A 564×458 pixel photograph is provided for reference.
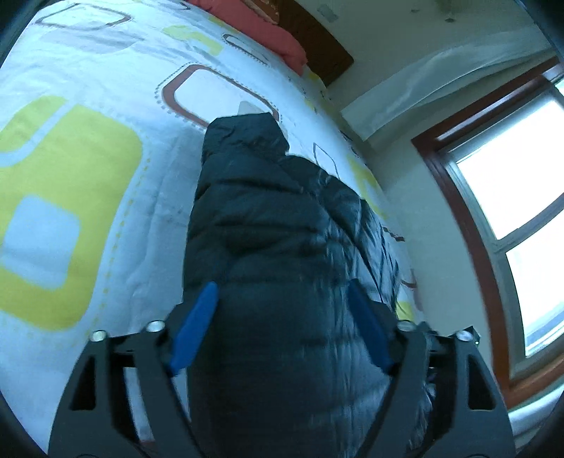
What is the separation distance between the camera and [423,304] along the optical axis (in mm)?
634

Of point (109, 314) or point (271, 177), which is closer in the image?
point (109, 314)

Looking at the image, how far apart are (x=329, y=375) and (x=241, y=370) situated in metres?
0.053

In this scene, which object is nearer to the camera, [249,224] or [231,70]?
[249,224]

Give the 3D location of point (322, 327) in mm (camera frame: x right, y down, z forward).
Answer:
(25, 62, 128)

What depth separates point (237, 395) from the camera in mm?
90

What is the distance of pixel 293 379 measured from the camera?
10.1 cm

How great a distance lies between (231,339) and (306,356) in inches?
1.74

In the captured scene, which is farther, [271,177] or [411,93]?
[411,93]

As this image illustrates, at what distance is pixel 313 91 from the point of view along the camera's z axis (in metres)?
0.999

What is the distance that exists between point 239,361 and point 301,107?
0.731m

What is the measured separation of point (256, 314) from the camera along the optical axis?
4.72 inches

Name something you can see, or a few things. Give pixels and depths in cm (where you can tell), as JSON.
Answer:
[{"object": "window", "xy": [521, 197]}, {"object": "black puffer jacket", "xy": [282, 240], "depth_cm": 15.3}]

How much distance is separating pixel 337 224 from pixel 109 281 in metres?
0.189

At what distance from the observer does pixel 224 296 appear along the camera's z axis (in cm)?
12.4

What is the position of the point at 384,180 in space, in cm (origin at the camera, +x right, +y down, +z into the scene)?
(46.6, -22.7, 91.0)

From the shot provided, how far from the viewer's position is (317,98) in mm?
968

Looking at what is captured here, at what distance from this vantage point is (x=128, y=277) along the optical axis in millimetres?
134
